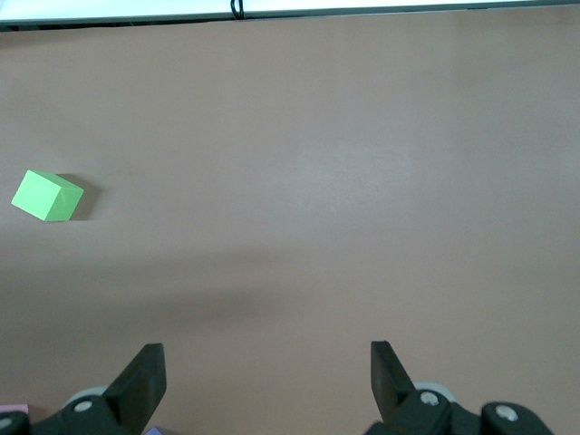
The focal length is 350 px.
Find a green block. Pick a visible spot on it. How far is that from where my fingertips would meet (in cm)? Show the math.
Where the fingertips would meet: pixel (269, 346), depth ≈ 16.4 cm
Green block: pixel (45, 195), depth ≈ 54.7 cm
Forward = object depth - fingertip depth = 54.7 - 16.4 = 38.3 cm
Right of the fingertips ≈ -37.7 cm
Down from the fingertips ≈ -9.7 cm
Total distance = √(forward² + right² + down²) = √(38.3² + (-37.7)² + (-9.7)²) = 54.6 cm
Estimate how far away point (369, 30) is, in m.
0.609
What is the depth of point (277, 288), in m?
0.614
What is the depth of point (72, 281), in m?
0.610
